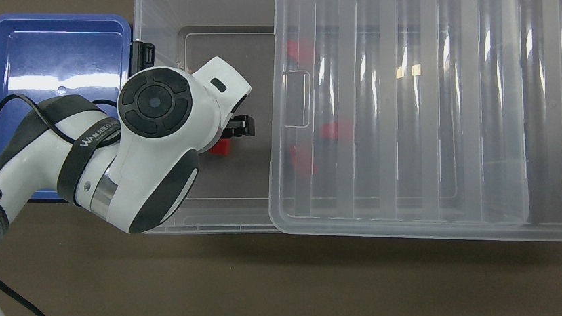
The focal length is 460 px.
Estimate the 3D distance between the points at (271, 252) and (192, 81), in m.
0.457
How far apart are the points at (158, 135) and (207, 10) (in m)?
0.492
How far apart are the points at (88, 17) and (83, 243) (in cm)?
40.8
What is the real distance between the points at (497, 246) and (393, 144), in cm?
33.9
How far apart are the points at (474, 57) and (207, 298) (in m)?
0.598
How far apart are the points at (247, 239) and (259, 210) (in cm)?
5.8
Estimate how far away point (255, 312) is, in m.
0.816
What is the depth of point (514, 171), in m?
0.670
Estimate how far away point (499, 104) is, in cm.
68.1
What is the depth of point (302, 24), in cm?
69.9
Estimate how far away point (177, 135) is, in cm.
44.8
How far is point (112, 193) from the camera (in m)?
0.466
